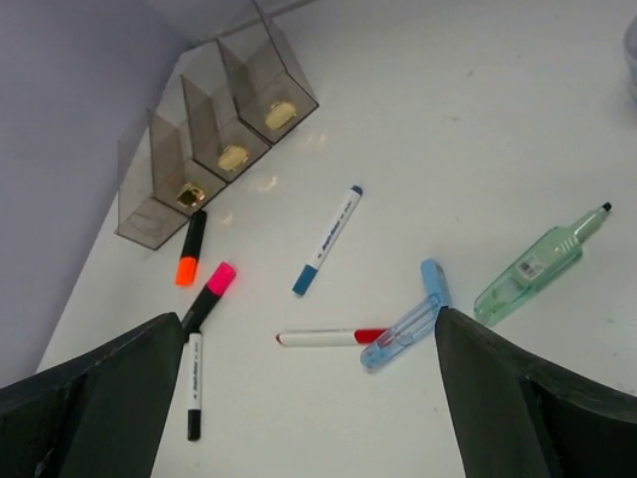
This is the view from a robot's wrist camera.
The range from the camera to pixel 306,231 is 19.8 in.
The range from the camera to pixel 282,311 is 18.7 in.
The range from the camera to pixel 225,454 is 17.5 in.
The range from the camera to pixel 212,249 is 23.5 in.
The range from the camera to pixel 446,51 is 19.1 in.
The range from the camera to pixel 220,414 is 18.5 in.
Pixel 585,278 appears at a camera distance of 12.3 in.
